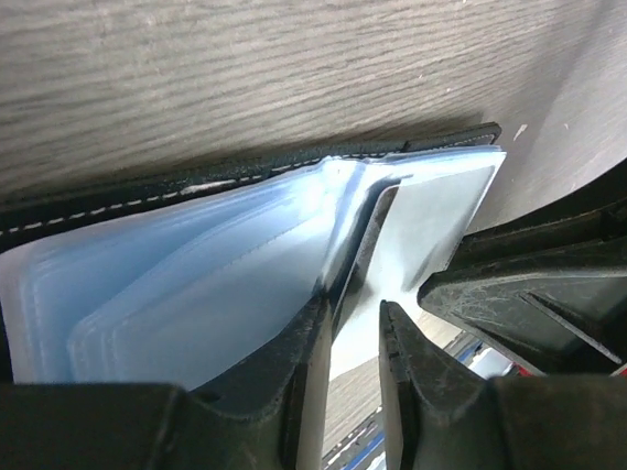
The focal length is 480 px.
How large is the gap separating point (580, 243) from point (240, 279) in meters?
0.123

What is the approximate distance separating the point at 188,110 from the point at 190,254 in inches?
1.10

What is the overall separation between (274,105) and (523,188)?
0.200 metres

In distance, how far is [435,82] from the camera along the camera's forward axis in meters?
0.128

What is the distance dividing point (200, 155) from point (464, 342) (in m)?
0.344

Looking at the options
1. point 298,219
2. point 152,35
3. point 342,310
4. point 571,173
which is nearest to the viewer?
point 152,35

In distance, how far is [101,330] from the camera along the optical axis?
89mm

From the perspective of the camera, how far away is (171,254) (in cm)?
9.2

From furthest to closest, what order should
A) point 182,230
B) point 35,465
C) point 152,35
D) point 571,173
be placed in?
point 571,173 → point 182,230 → point 152,35 → point 35,465

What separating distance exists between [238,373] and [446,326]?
0.797ft

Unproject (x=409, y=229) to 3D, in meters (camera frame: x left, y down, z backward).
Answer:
(-0.030, -0.002, -0.149)

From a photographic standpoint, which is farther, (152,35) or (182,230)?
(182,230)

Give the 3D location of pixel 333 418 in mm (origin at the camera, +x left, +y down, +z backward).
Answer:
(-11, 96, -245)

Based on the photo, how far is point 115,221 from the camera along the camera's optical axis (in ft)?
0.266

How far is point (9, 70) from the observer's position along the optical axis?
0.061 m

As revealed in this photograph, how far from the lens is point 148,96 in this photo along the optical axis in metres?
0.075

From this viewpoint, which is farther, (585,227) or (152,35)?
(585,227)

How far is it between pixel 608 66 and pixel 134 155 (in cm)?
24.9

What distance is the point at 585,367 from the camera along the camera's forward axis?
0.573 feet

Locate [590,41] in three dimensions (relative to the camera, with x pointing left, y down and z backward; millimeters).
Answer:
(-118, -83, -193)

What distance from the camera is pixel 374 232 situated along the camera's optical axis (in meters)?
0.136

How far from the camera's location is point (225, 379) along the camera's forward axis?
3.31 inches

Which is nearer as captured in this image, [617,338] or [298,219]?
[298,219]
